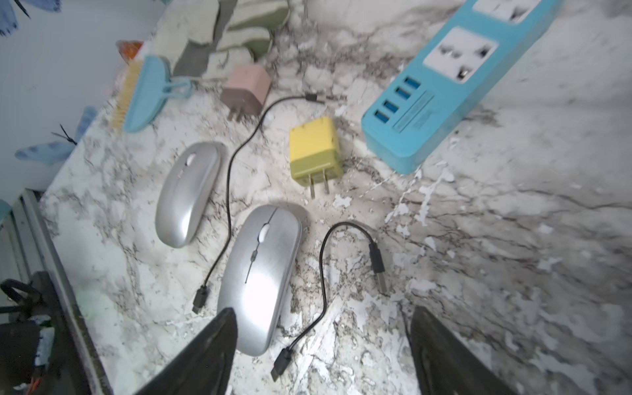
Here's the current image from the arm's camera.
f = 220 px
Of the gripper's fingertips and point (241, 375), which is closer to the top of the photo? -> the gripper's fingertips
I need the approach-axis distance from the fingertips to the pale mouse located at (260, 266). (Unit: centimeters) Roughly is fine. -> about 7 centimeters
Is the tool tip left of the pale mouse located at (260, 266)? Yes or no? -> no
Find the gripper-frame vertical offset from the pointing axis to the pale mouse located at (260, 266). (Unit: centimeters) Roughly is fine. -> 3 centimeters down
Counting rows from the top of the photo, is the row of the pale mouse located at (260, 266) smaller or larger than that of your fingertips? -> smaller
